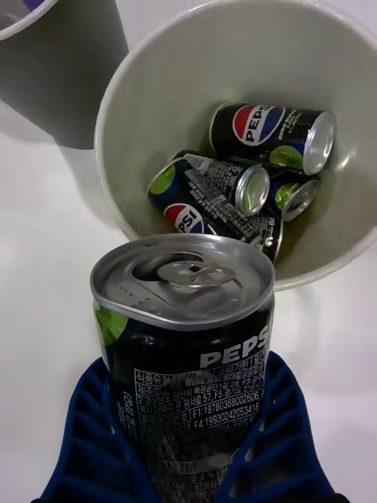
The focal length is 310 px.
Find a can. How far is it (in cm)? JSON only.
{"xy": [306, 142], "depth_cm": 24.2}
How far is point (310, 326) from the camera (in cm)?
39.6
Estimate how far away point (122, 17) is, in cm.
48.8
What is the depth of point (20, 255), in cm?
45.0
